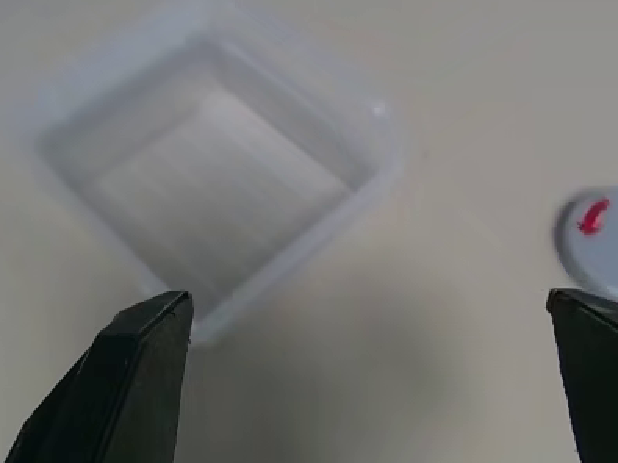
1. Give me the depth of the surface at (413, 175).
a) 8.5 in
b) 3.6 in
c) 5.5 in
a
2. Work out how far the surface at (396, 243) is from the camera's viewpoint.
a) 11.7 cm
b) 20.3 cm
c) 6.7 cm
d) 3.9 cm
b
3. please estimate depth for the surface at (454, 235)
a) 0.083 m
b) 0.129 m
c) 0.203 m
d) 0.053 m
c
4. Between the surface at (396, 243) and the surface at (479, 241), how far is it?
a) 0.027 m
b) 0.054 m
a
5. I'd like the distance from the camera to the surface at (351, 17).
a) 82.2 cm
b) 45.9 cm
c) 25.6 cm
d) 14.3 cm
c
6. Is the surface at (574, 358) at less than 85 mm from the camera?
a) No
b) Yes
a
